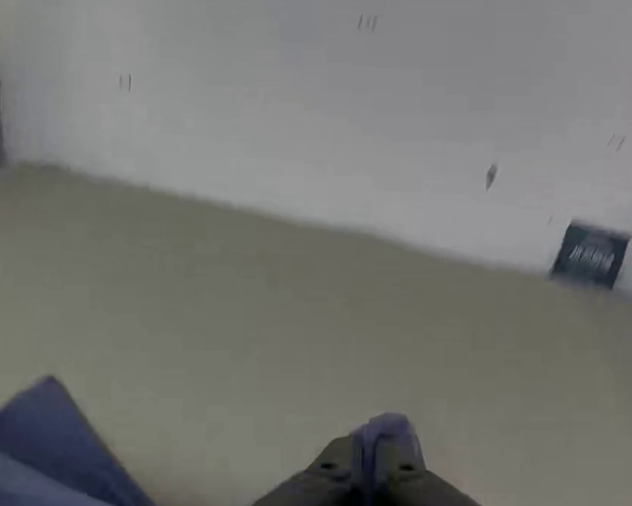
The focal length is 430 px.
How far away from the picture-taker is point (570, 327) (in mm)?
799

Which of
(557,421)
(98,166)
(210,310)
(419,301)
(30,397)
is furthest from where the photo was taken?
(98,166)

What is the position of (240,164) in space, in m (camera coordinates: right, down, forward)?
(-0.197, -0.225, 1.075)

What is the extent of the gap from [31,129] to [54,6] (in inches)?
16.51

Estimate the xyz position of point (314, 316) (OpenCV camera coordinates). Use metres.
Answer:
(-0.004, 0.117, 0.777)

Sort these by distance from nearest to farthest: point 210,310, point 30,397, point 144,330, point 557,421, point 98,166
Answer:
1. point 30,397
2. point 557,421
3. point 144,330
4. point 210,310
5. point 98,166

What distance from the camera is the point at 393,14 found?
829mm

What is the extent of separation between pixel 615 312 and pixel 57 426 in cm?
114.2

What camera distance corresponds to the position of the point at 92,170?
1222 millimetres

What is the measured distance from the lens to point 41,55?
111.7cm

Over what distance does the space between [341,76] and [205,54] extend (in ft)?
1.169

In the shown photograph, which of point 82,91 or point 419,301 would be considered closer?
point 419,301

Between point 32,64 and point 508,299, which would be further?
point 32,64

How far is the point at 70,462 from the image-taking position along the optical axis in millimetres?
431

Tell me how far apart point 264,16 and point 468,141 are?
0.560 m

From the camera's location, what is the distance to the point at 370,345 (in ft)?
2.346

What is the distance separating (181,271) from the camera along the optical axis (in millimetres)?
872

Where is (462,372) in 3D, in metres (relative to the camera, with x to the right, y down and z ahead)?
(0.241, 0.201, 0.666)

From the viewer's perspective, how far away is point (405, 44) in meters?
0.850

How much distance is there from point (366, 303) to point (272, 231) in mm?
367

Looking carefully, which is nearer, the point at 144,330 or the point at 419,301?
the point at 144,330

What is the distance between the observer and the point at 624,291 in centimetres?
91.1

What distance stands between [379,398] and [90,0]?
50.29 inches
